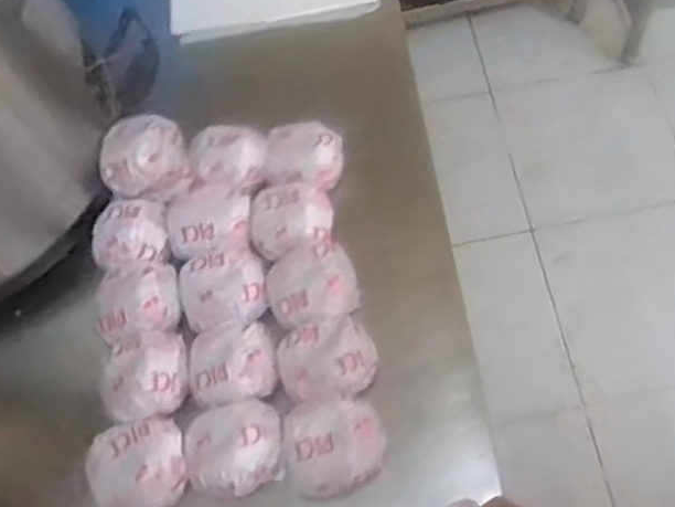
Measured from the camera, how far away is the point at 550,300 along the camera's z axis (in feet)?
5.099

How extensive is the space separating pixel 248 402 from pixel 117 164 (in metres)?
0.263

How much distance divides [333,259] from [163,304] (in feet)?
0.522

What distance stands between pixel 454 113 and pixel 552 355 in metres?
0.650

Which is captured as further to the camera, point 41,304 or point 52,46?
point 41,304

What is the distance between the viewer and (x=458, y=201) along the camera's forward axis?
1.752m

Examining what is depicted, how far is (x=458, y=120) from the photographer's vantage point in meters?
1.810

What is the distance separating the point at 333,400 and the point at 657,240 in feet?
4.021

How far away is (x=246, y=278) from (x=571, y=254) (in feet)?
3.903

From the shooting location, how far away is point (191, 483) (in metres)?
0.676

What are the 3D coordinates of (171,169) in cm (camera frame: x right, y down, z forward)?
(-15.7, -8.4, 75.5)

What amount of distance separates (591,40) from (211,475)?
162.5 centimetres

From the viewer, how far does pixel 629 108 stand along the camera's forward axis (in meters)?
1.755

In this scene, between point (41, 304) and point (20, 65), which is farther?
point (41, 304)

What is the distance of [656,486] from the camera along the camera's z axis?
1.482 m

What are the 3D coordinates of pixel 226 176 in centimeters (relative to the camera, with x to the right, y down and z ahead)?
(-10.9, -8.0, 77.9)

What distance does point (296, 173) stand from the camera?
771 mm

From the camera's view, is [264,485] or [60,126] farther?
[60,126]

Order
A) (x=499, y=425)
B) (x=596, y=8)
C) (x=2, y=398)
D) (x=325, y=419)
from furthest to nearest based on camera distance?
(x=596, y=8), (x=499, y=425), (x=2, y=398), (x=325, y=419)

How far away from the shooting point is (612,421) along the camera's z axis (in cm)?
152.3

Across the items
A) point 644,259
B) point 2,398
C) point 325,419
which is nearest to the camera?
point 325,419

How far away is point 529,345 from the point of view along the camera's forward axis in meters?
1.515

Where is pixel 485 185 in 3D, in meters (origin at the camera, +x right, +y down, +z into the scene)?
(0.356, -0.165, 1.750)
